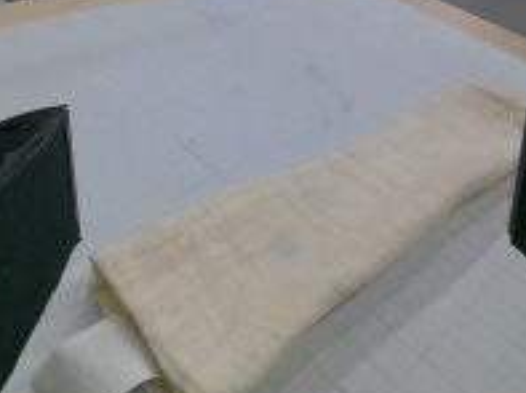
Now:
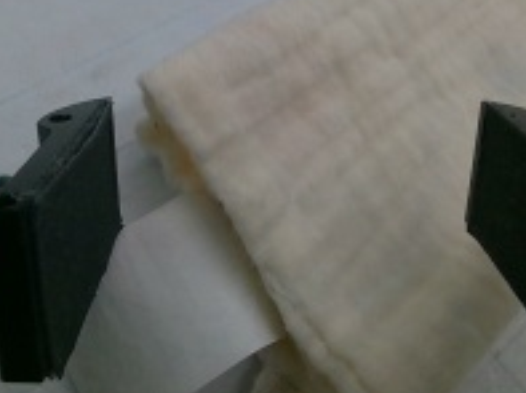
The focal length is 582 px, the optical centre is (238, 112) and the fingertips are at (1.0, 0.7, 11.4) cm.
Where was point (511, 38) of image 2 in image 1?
[290, 229]
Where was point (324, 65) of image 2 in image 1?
[184, 247]
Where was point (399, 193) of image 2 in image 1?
[223, 307]
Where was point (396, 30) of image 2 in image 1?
[224, 228]
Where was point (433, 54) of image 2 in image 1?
[245, 240]
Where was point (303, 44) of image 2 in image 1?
[173, 237]
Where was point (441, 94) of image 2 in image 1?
[249, 259]
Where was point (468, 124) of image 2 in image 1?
[264, 274]
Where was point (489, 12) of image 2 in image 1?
[278, 216]
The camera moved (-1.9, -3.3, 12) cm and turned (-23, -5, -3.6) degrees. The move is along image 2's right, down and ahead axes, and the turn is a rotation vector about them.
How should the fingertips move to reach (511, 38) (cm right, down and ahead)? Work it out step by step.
Match in image 1: (290, 229)
Lens distortion: small
Without the rotation = (290, 229) rotated by (23, 5, 3.6) degrees = (342, -3)
Parallax in x = 342 - 511 = -169 px
Pixels from centre = 342 - 238 = 104 px
Depth = (focal length * move right - pixels from centre * move ahead) / parallax = (582 * (-1.9) - 104 * 12) / (-169) = (-1105.8 - 1248) / (-169) = -2353.8 / (-169) = 13.9 cm
Right of the camera = (x - centre x) * depth / focal length = (511 - 238) * 13.9 / 582 = 6.5 cm
Down from the camera = (y - centre y) * depth / focal length = (38 - 112) * 13.9 / 582 = -1.8 cm
From the fingertips = (right, down, depth) - fingertips = (6.5, -1.8, 13.9) - (1.0, 0.7, 11.4) = (5.5, -2.5, 2.5) cm
Is that point where the fingertips would close? no
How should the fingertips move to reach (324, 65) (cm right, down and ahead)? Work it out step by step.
Match in image 1: (184, 247)
Lens distortion: small
Without the rotation = (184, 247) rotated by (23, 5, 3.6) degrees = (235, 8)
Parallax in x = 235 - 324 = -89 px
Pixels from centre = 235 - 238 = -3 px
Depth = (focal length * move right - pixels from centre * move ahead) / parallax = (582 * (-1.9) - (-3) * 12) / (-89) = (-1105.8 - (-36)) / (-89) = -1069.8 / (-89) = 12.0 cm
Right of the camera = (x - centre x) * depth / focal length = (324 - 238) * 12.0 / 582 = 1.8 cm
Down from the camera = (y - centre y) * depth / focal length = (65 - 112) * 12.0 / 582 = -1.0 cm
From the fingertips = (right, down, depth) - fingertips = (1.8, -1.0, 12.0) - (1.0, 0.7, 11.4) = (0.8, -1.7, 0.6) cm
Is that point where the fingertips would close? maybe
